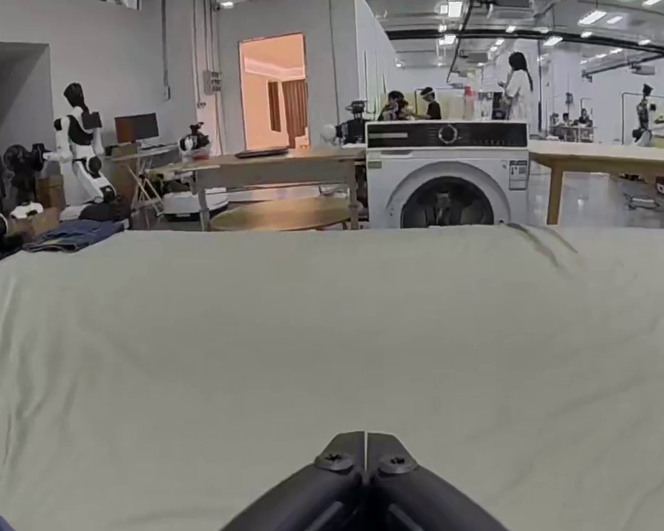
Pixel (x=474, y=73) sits 22 feet from the camera.
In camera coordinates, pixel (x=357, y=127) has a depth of 9 feet.
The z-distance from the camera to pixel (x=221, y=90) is 20 feet.
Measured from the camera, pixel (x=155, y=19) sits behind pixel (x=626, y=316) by 16 feet.
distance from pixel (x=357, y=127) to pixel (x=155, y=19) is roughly 16 feet
